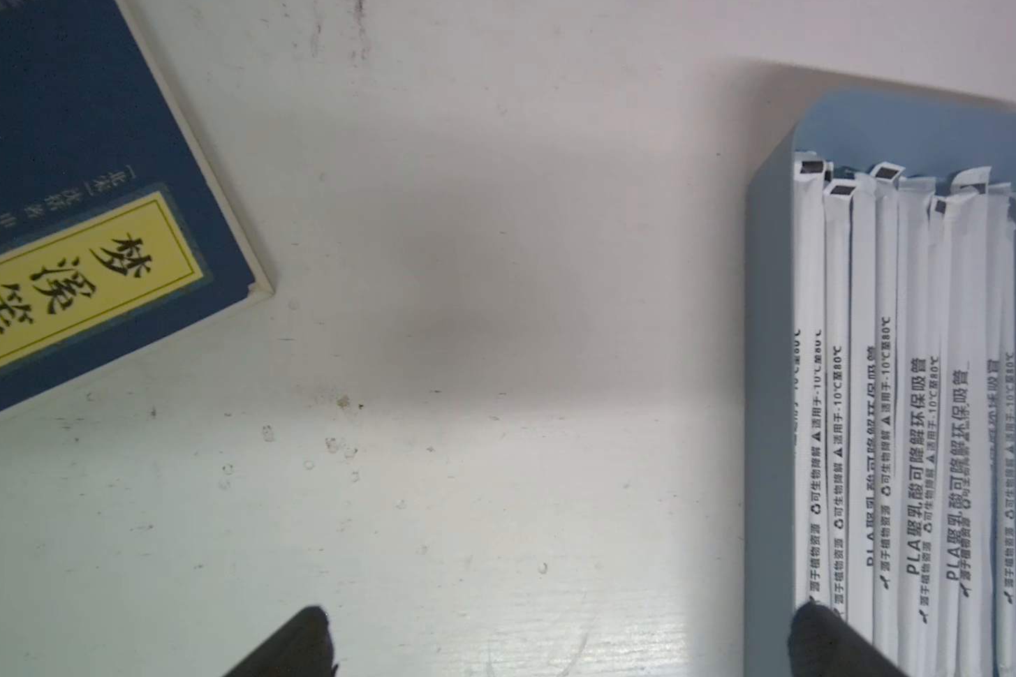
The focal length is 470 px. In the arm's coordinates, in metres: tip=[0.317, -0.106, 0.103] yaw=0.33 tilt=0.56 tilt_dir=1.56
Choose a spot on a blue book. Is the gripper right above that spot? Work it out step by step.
Blue book: pixel (81, 246)
Where the gripper would land: (527, 512)
Error right in the image ≈ -0.146 m
Error up in the image ≈ 0.089 m
Image right, in the arm's axes = (cos(yaw), sin(yaw)) = (cos(0.33), sin(0.33)) = (0.946, 0.324)
Image up, in the arm's axes = (-sin(yaw), cos(yaw)) = (-0.324, 0.946)
Move = error right × image right + error up × image up = -0.146 × (0.946, 0.324) + 0.089 × (-0.324, 0.946) = (-0.167, 0.037) m
Goal = tip + move = (0.317, -0.106) + (-0.167, 0.037) = (0.150, -0.069) m
Length of the move = √((-0.167)² + 0.037²) = 0.171 m
Lined up (within 0.02 m)? 0.171 ≥ 0.02, so no
